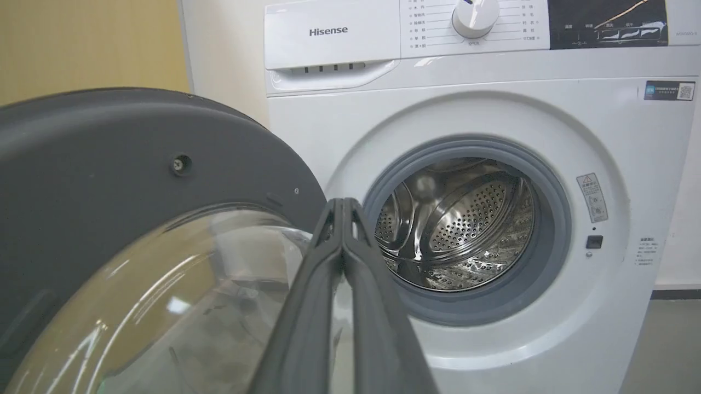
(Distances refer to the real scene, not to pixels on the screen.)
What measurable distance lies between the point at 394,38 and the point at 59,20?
0.74 m

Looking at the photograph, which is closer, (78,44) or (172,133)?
(172,133)

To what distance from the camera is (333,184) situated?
0.45 metres

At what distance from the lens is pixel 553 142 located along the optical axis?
0.38m

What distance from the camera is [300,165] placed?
1.043ft

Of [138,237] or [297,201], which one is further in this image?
[297,201]

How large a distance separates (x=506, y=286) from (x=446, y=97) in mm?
352

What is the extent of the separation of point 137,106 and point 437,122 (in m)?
0.35

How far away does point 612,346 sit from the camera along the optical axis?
0.43m

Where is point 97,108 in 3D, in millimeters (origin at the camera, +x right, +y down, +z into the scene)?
(-148, -47, 152)

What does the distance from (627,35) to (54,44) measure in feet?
3.39

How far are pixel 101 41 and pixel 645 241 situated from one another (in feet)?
3.87

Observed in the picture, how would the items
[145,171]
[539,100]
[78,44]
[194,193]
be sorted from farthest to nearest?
[78,44] → [539,100] → [194,193] → [145,171]

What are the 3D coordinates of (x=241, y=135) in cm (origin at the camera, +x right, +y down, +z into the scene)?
(-9.5, -4.8, 23.8)

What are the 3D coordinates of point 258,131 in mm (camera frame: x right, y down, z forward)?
(-86, -55, 254)

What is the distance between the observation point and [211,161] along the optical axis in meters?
0.21

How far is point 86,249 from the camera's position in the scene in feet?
0.49

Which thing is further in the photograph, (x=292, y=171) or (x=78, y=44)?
(x=78, y=44)

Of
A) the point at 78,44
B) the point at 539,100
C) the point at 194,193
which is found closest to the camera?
the point at 194,193

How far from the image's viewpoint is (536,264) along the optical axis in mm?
447

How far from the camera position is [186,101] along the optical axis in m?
0.20

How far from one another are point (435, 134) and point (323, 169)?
0.583 feet

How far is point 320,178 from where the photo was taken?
42.9cm
